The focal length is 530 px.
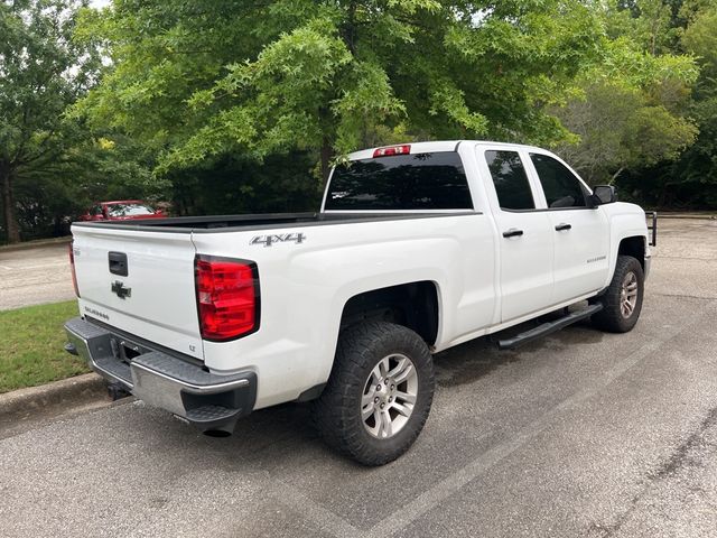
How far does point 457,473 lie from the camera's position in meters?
3.09

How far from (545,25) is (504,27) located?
0.61 metres

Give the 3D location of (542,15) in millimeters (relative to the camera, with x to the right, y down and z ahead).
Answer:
(2022, -2785, 5871)

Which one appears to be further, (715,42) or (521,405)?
(715,42)

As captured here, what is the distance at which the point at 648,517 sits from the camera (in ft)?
8.71

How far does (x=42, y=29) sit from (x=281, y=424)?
2135 cm

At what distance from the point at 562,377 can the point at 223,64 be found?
475cm

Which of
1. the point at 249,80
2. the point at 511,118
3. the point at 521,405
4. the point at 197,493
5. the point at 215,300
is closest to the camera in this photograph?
the point at 215,300

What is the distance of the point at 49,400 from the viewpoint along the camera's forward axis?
4.18 meters

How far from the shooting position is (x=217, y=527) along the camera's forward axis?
2680mm

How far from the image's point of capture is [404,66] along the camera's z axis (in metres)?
6.15

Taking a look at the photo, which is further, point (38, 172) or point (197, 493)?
point (38, 172)

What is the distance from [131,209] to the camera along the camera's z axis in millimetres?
17719

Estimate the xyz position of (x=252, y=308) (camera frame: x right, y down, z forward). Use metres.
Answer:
(-0.51, 0.19, 2.58)

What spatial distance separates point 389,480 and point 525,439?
1.00 m

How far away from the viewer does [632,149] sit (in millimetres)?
23594

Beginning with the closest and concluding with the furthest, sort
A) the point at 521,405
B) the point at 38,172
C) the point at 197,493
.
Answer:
the point at 197,493 < the point at 521,405 < the point at 38,172

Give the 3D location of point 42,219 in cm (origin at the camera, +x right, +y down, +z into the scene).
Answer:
(-1520, -239, 2569)

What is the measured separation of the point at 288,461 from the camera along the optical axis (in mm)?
3297

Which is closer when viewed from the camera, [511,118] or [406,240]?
[406,240]

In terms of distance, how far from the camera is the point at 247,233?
2.59 metres

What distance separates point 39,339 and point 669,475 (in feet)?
18.1

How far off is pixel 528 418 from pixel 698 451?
102 cm
